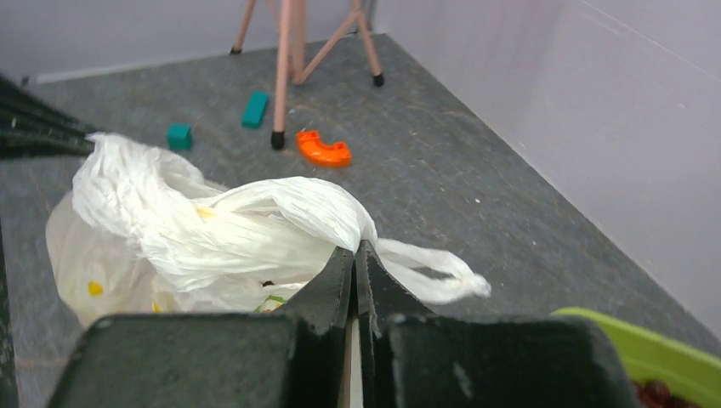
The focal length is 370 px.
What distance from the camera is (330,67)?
69.8 cm

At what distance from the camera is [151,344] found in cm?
3.2

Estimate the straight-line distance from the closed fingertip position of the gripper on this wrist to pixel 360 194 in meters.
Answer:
0.367

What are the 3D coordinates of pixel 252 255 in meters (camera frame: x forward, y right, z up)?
(0.154, -0.045, -0.021)

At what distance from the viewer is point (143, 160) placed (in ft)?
0.629

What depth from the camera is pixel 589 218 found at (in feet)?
1.868

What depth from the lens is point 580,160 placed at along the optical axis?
0.555m

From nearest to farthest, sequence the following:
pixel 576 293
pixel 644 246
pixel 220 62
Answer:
pixel 576 293 < pixel 644 246 < pixel 220 62

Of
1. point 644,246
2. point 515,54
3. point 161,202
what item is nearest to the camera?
point 161,202

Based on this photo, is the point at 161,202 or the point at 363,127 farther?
the point at 363,127

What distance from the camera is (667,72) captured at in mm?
439

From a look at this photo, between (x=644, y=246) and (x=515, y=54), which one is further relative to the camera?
(x=515, y=54)

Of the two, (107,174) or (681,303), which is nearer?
(107,174)

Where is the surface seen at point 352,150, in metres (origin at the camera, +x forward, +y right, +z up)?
(0.568, -0.010, 0.086)

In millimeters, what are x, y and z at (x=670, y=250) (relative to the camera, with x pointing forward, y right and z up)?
(493, 423, -61)

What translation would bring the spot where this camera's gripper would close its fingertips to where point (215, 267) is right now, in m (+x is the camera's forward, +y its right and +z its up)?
(0.006, -0.059, -0.009)

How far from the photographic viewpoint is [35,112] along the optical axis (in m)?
0.181

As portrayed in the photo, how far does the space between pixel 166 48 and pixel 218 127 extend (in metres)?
0.255

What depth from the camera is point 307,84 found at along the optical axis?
652mm

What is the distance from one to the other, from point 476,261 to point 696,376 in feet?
0.796

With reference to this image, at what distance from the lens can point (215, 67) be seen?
63.4 cm

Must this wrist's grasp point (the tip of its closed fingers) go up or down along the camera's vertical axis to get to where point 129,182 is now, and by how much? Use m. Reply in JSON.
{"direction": "up", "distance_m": 0.029}

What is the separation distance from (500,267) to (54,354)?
1.605ft

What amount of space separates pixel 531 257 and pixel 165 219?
0.471 metres

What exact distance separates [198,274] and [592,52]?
0.570 meters

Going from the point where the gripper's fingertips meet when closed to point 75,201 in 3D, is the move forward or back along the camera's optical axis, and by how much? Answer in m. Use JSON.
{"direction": "forward", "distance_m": 0.037}

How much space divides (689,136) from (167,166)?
56.2 centimetres
